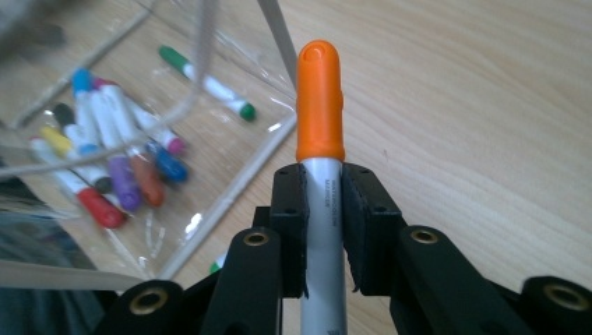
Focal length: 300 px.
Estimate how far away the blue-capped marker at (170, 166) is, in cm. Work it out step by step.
Physical size ≈ 4.8 cm
Edges: (148, 143), (185, 181)
Size in pixels = √((185 - 148)² + (181 - 143)²) = 53 px
Depth = focal length · physical size / size in pixels = 300 · 4.8 / 53 = 27.2 cm
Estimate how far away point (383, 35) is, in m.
0.299
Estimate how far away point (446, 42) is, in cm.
28.6
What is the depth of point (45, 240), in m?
0.256
